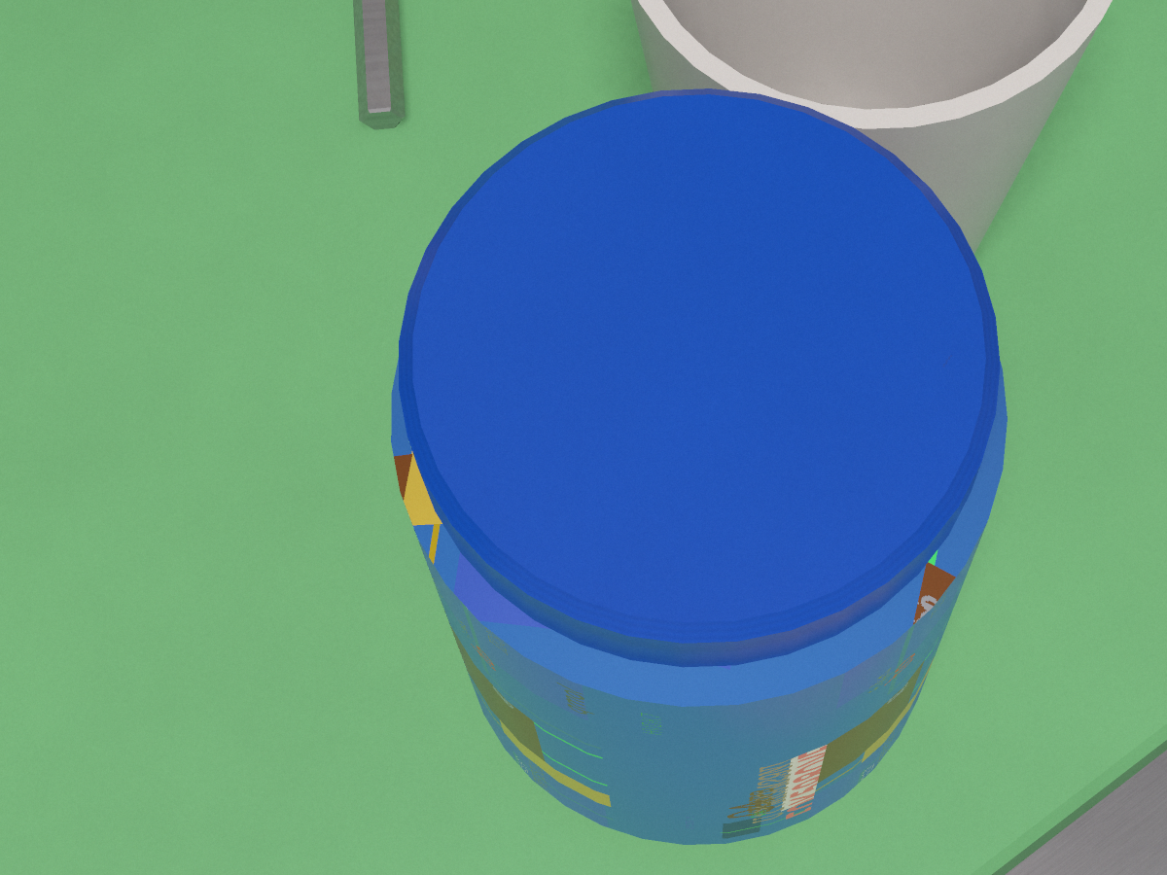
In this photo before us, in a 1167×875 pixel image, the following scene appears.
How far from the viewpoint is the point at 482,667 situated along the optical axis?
31.5cm

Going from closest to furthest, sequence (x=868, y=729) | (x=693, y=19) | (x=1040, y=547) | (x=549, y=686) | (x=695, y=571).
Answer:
(x=695, y=571) → (x=549, y=686) → (x=868, y=729) → (x=693, y=19) → (x=1040, y=547)

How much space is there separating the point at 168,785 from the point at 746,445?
0.513ft

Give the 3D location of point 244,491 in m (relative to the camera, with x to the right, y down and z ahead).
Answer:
(-0.061, 0.010, 0.398)

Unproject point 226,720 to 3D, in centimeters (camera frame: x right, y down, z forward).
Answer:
(-6.2, 4.9, 38.3)

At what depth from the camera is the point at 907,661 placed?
11.83 inches

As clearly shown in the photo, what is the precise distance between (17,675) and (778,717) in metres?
0.160

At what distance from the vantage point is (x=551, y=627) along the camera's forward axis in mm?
273

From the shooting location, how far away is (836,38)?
0.393m

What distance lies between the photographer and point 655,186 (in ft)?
0.919

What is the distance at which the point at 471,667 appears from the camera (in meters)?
0.333

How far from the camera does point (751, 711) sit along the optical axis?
0.281 meters

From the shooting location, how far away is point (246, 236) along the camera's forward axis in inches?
16.39

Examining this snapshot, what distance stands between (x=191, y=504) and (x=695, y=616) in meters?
0.162

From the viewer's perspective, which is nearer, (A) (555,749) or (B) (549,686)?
(B) (549,686)

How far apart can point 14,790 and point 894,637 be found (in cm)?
17.5

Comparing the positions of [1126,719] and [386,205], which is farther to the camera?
[386,205]
